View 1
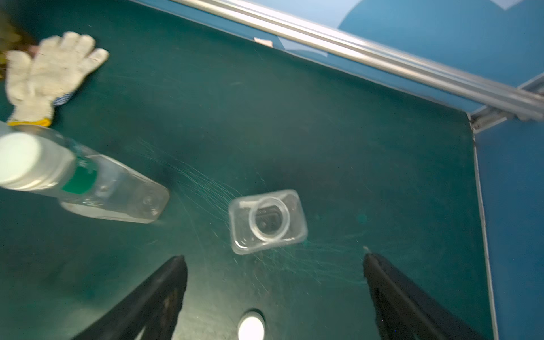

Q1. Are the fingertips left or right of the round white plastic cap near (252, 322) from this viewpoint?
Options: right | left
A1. right

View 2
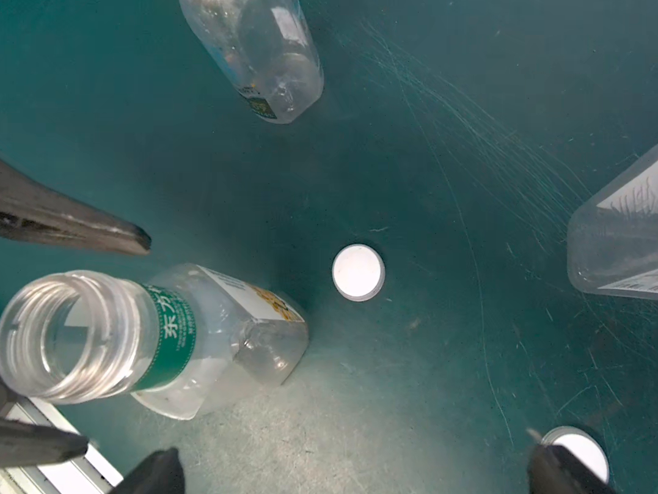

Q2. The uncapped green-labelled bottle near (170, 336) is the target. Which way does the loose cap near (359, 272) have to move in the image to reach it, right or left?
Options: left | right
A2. left

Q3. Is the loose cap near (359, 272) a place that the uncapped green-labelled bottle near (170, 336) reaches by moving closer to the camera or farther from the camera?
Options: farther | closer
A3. farther

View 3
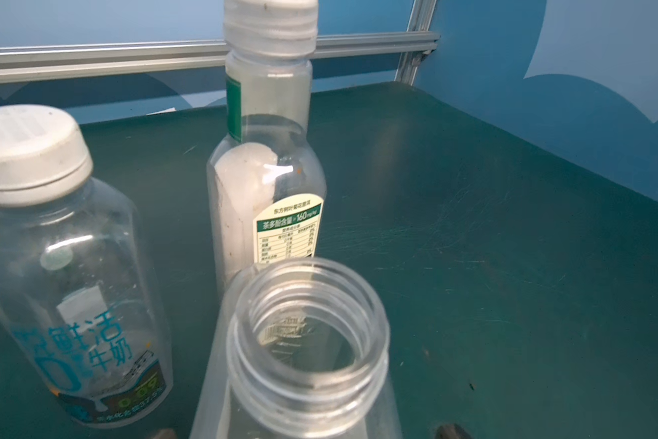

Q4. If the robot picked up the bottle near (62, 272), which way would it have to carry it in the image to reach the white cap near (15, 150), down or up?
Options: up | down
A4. up

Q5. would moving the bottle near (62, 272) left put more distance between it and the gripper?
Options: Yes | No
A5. Yes

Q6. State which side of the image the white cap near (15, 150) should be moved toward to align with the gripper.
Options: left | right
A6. right

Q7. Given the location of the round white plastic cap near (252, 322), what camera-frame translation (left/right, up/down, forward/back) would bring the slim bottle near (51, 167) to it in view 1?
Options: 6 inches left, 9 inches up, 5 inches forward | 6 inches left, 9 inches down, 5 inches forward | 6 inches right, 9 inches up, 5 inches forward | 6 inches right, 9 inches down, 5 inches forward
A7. 6 inches right, 9 inches down, 5 inches forward

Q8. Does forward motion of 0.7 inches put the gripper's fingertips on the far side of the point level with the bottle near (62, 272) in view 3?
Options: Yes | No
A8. No

